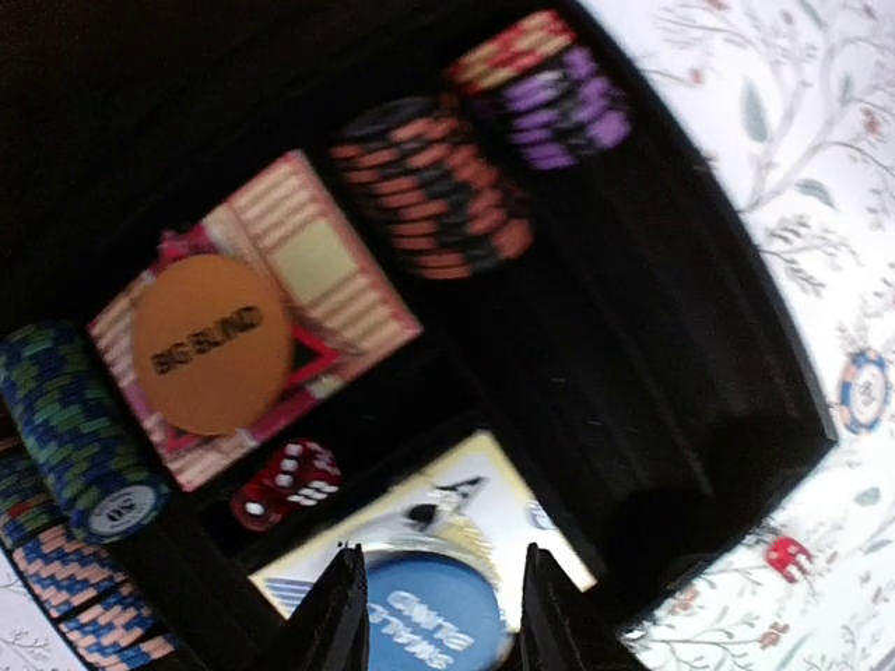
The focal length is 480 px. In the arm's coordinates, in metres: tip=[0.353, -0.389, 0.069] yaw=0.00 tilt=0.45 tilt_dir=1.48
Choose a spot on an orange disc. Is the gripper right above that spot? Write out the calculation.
Orange disc: pixel (213, 348)
Where the gripper would land: (440, 509)
Offset right in the image ≈ -0.059 m
Offset up in the image ≈ 0.047 m
Image right, in the arm's axes = (cos(yaw), sin(yaw)) = (cos(0.00), sin(0.00)) = (1.000, 0.000)
Image up, in the arm's axes = (-sin(yaw), cos(yaw)) = (0.000, 1.000)
Move = offset right * image right + offset up * image up = -0.059 * (1.000, 0.000) + 0.047 * (0.000, 1.000) = (-0.059, 0.047) m
Target = tip + move = (0.353, -0.389) + (-0.059, 0.047) = (0.294, -0.342) m
Distance to move = sqrt((-0.059)^2 + 0.047^2) = 0.075 m
Lined up (within 0.02 m)? 0.075 >= 0.02, so no
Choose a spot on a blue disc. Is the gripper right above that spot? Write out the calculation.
Blue disc: pixel (434, 608)
Where the gripper would land: (440, 509)
Offset right in the image ≈ -0.002 m
Offset up in the image ≈ -0.026 m
Image right, in the arm's axes = (cos(yaw), sin(yaw)) = (cos(0.00), sin(0.00)) = (1.000, 0.000)
Image up, in the arm's axes = (-sin(yaw), cos(yaw)) = (0.000, 1.000)
Move = offset right * image right + offset up * image up = -0.002 * (1.000, 0.000) + (-0.026) * (0.000, 1.000) = (-0.002, -0.026) m
Target = tip + move = (0.353, -0.389) + (-0.002, -0.026) = (0.351, -0.415) m
Distance to move = sqrt((-0.002)^2 + (-0.026)^2) = 0.026 m
Lined up (within 0.02 m)? 0.026 >= 0.02, so no
